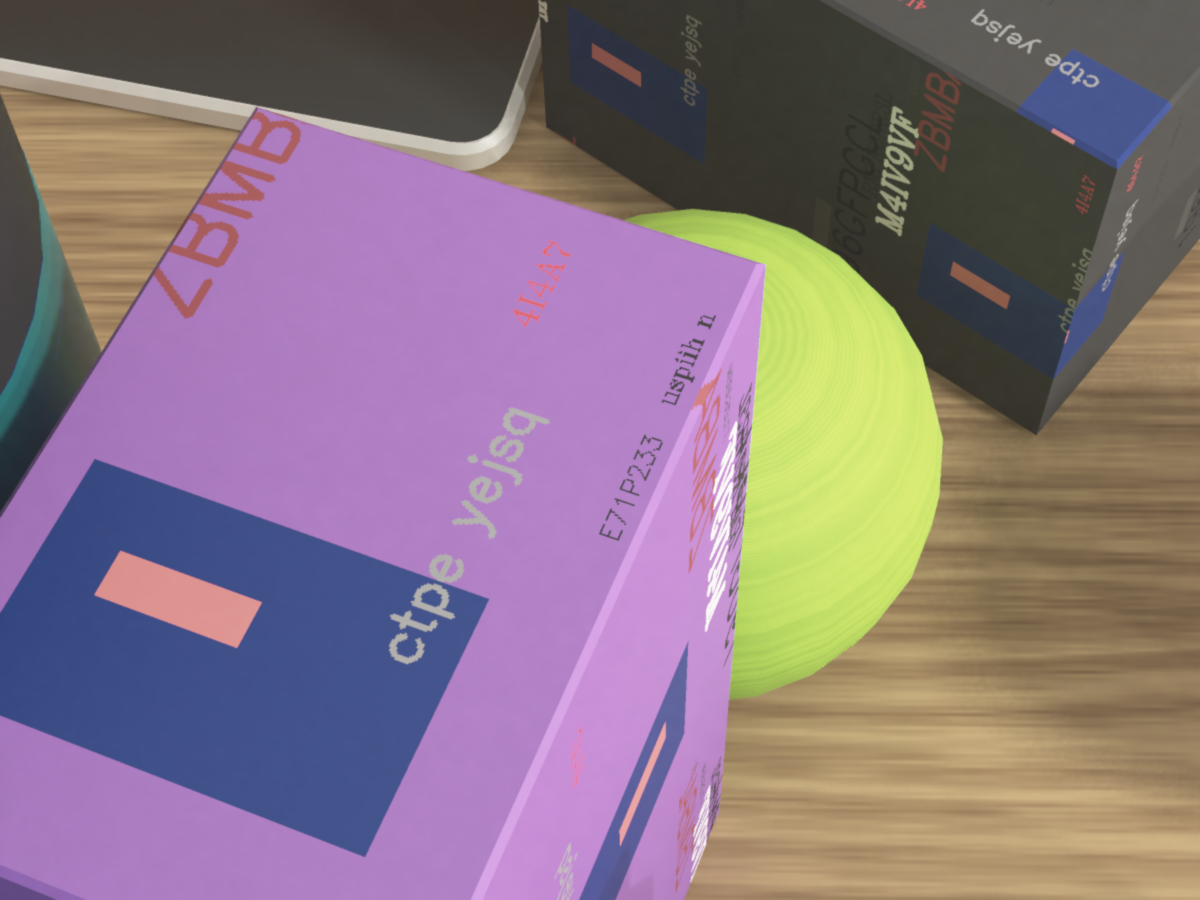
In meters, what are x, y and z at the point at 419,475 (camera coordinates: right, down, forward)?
(-0.018, 0.003, 0.210)

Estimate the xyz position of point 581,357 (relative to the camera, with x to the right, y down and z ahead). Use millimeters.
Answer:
(-2, -10, 217)

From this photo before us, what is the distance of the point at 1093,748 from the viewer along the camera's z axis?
362mm

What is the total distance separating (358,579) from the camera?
204 millimetres

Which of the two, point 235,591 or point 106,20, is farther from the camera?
point 106,20

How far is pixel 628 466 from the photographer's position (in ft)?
0.690

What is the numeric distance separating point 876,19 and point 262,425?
0.167 m

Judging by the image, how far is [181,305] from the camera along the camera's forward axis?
222 mm

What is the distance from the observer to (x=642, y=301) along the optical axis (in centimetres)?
22.1

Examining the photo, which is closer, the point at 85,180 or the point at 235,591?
the point at 235,591

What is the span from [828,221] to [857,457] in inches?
3.35

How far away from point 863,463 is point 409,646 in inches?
5.20

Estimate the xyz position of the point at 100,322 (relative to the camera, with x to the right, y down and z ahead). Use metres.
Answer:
(-0.098, -0.025, 0.412)

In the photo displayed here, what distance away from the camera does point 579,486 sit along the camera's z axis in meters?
0.209

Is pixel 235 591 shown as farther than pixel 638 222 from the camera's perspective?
No

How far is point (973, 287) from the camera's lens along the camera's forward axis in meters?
0.374

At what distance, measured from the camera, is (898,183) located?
368 mm

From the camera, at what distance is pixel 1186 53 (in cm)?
33.8

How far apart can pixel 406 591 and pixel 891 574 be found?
142 millimetres

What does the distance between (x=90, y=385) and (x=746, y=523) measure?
122mm

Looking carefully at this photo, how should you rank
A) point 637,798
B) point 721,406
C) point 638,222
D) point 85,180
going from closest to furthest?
point 721,406 → point 637,798 → point 638,222 → point 85,180

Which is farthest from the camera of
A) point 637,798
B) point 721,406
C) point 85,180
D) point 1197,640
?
point 85,180

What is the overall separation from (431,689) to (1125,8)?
20.1cm
